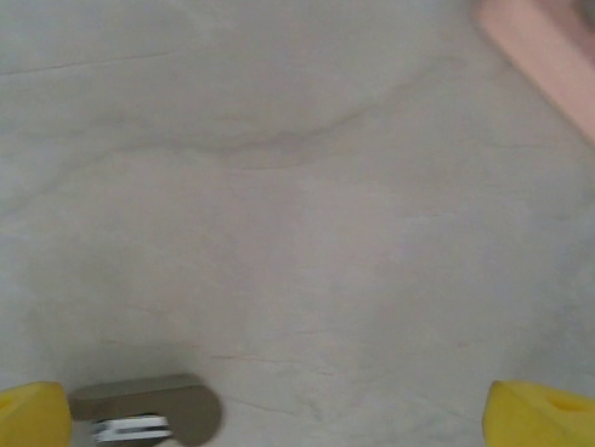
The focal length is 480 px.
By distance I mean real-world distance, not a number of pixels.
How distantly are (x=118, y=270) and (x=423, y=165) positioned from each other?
0.186m

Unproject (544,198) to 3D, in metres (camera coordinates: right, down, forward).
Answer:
(0.168, -0.017, 0.331)

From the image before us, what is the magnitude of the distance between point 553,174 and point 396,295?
0.153 meters

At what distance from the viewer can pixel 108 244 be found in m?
0.220

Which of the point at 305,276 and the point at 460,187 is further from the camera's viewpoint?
the point at 460,187

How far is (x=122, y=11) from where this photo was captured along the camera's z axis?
23.1 centimetres

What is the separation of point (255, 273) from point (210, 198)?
0.148ft

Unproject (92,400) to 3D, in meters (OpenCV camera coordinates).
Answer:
(-0.084, 0.072, 0.189)

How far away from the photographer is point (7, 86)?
0.683 ft

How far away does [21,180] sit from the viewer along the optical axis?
0.207m

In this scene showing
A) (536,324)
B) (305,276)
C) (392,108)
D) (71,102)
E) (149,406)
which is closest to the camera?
(149,406)

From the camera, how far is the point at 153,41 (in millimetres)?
236

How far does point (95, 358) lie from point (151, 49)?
15.2 cm

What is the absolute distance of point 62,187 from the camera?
0.214 metres

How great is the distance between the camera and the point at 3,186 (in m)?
0.204

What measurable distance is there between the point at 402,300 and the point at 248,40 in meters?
0.170

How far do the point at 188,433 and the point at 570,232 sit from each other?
284mm

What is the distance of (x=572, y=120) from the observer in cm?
34.6

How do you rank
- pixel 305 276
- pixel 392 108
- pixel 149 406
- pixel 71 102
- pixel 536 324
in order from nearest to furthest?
pixel 149 406, pixel 71 102, pixel 305 276, pixel 392 108, pixel 536 324

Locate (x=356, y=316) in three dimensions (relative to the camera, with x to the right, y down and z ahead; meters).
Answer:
(0.032, 0.052, 0.267)

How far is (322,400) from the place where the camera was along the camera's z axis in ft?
0.835

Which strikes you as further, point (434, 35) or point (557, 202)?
point (557, 202)

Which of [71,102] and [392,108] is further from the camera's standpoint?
[392,108]
